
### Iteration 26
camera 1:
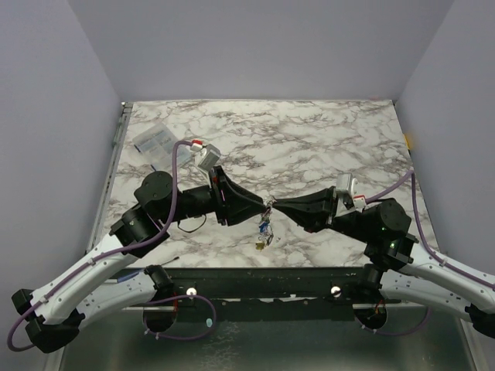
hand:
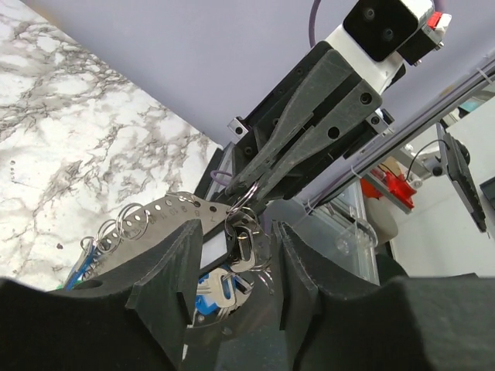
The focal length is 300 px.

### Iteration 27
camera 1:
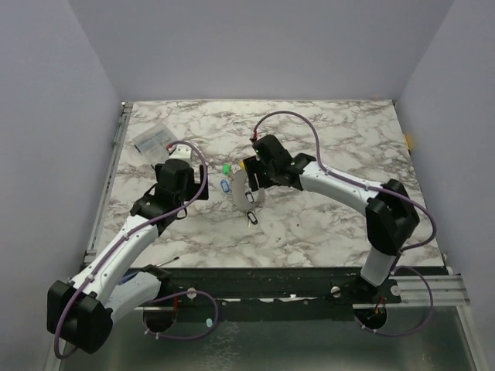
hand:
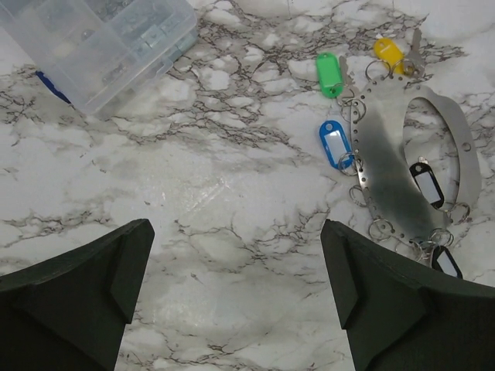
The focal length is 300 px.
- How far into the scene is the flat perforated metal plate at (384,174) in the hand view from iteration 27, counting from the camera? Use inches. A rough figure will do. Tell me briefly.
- Approximately 12 inches.
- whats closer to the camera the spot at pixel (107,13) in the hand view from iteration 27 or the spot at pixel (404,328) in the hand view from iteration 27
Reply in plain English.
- The spot at pixel (404,328) in the hand view from iteration 27.
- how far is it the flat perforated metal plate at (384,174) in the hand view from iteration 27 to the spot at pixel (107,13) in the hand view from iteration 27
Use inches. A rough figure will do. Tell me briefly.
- 12 inches
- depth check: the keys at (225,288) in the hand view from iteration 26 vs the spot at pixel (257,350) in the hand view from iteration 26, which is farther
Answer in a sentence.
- I think the spot at pixel (257,350) in the hand view from iteration 26.
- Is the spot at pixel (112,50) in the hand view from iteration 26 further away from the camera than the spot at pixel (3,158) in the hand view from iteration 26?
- Yes
